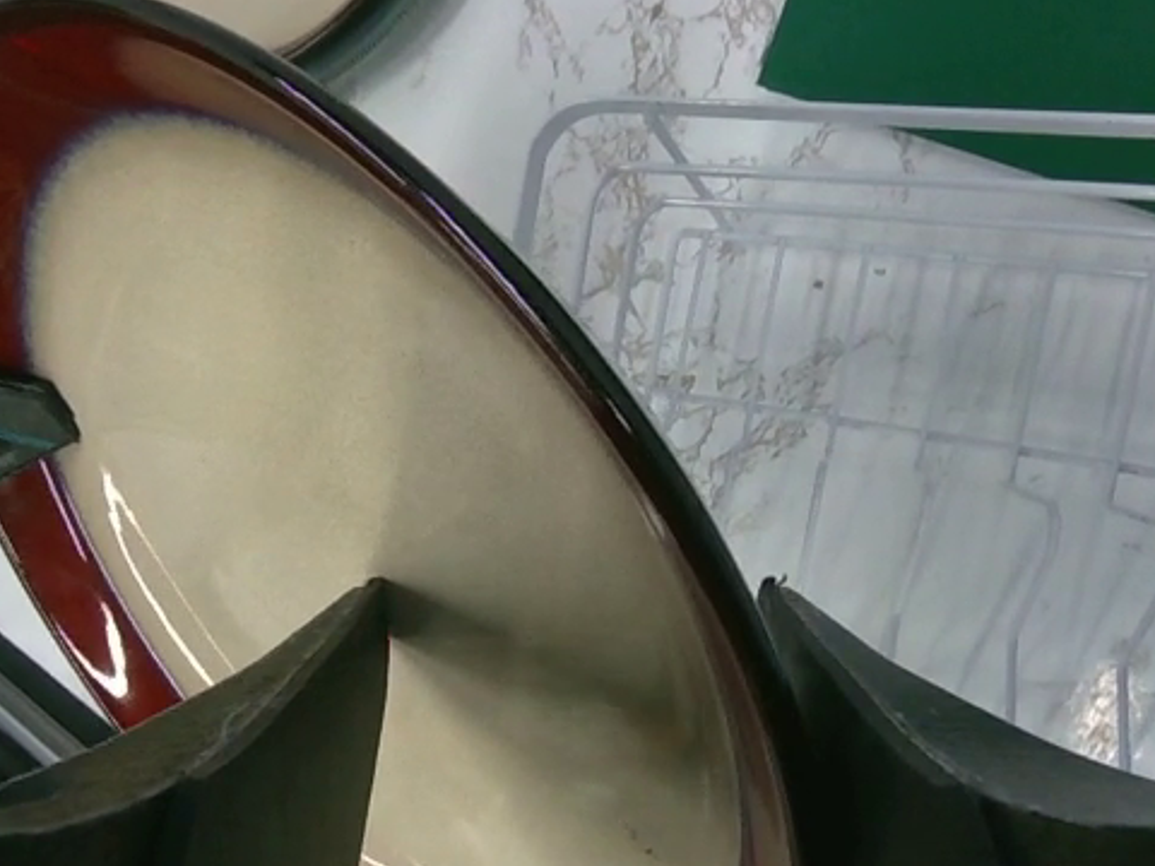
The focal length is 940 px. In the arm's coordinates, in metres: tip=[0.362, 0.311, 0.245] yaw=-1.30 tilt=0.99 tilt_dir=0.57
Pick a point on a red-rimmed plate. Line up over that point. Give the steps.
Red-rimmed plate: pixel (326, 386)
Where the gripper would land: (573, 609)
Gap right in the image ~ -0.037 m
Gap up in the image ~ 0.036 m
Image right, in the arm's axes = (cos(yaw), sin(yaw)) = (cos(-1.30), sin(-1.30)) = (0.267, -0.964)
Image up, in the arm's axes = (-sin(yaw), cos(yaw)) = (0.964, 0.267)
Move = gap right * image right + gap up * image up = -0.037 * (0.267, -0.964) + 0.036 * (0.964, 0.267) = (0.025, 0.045) m
Target = tip + move = (0.362, 0.311) + (0.025, 0.045) = (0.387, 0.356) m
Length of the move = sqrt(0.025**2 + 0.045**2) = 0.051 m
Lined up to begin with (within 0.02 m)? 0.051 >= 0.02, so no
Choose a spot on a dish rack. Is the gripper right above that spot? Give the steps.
Dish rack: pixel (1031, 422)
Where the gripper would land: (573, 609)
Gap right in the image ~ 0.073 m
Gap up in the image ~ 0.049 m
Image right, in the arm's axes = (cos(yaw), sin(yaw)) = (cos(-1.30), sin(-1.30)) = (0.267, -0.964)
Image up, in the arm's axes = (-sin(yaw), cos(yaw)) = (0.964, 0.267)
Move = gap right * image right + gap up * image up = 0.073 * (0.267, -0.964) + 0.049 * (0.964, 0.267) = (0.067, -0.057) m
Target = tip + move = (0.362, 0.311) + (0.067, -0.057) = (0.429, 0.254) m
Length of the move = sqrt(0.067**2 + (-0.057)**2) = 0.088 m
Lined up (within 0.02 m)? 0.088 >= 0.02, so no
